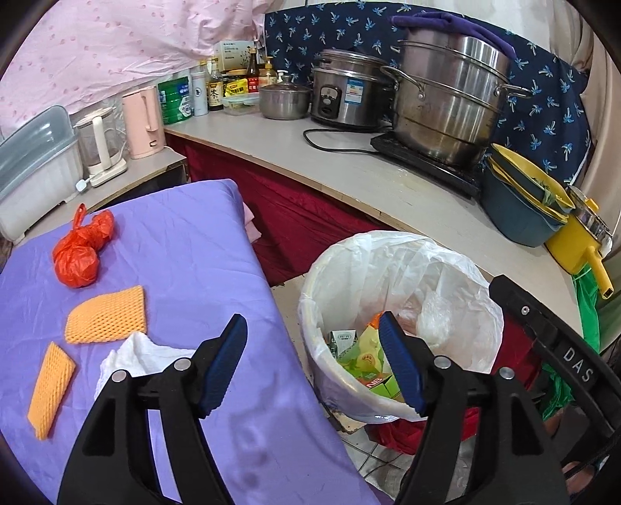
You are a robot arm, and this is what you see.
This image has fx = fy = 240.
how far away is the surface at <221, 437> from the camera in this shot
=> Looks like 15.9cm.
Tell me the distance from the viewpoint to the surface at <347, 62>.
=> Looks like 52.5cm.
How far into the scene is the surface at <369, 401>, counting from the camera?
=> Around 17.7cm.
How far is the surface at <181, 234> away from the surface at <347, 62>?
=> Looks like 63.4cm.
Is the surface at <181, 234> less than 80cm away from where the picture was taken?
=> yes
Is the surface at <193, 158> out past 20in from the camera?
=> yes
